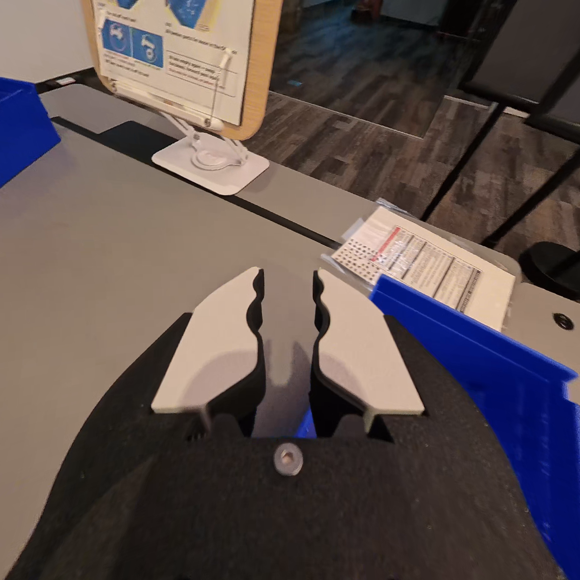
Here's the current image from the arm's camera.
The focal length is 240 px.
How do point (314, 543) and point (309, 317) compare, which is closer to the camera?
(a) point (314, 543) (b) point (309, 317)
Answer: (a) point (314, 543)
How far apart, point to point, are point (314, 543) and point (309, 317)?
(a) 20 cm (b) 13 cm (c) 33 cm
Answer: (c) 33 cm
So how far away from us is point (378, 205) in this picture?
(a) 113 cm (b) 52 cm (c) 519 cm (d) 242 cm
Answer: (b) 52 cm
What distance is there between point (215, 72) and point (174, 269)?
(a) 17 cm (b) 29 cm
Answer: (b) 29 cm
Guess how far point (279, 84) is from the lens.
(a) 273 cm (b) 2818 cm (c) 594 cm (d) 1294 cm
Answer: (a) 273 cm
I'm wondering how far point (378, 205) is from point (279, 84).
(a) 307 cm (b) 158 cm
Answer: (a) 307 cm
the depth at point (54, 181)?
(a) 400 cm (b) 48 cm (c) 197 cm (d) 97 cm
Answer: (b) 48 cm
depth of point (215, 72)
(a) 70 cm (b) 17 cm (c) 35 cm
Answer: (c) 35 cm
